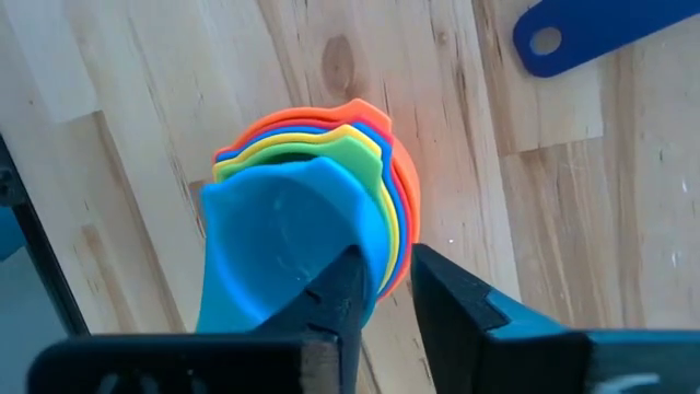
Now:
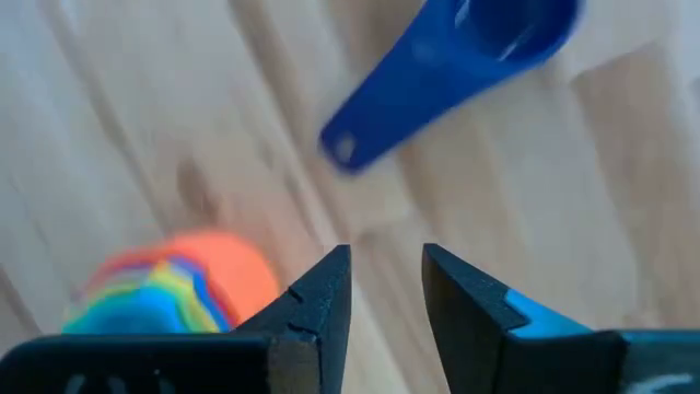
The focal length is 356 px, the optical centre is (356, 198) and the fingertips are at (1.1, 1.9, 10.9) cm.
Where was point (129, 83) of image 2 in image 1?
out of view
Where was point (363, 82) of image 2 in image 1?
out of view
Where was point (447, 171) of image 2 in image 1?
[670, 85]
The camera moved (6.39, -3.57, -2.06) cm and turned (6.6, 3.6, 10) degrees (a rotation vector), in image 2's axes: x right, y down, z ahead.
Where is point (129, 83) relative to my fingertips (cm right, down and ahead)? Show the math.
In image 1: out of view, so can't triangulate
Depth by eye: about 19.4 cm
Right of the camera: about -12.6 cm
Down from the camera: about -6.4 cm
From the fingertips = (right, down, depth) - fingertips = (-12.6, -6.4, 19.4) - (1.1, 1.9, 10.9) = (-13.7, -8.3, 8.5) cm
Between the fingers? no
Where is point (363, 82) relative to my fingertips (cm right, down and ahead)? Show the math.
In image 1: out of view, so can't triangulate
Depth by eye: about 15.9 cm
Right of the camera = (x - centre x) * depth / focal length = (363 - 356) * 15.9 / 356 = 0.3 cm
Down from the camera = (y - centre y) * depth / focal length = (82 - 198) * 15.9 / 356 = -5.2 cm
From the fingertips = (right, down, depth) - fingertips = (0.3, -5.2, 15.9) - (1.1, 1.9, 10.9) = (-0.8, -7.1, 5.0) cm
Between the fingers? no
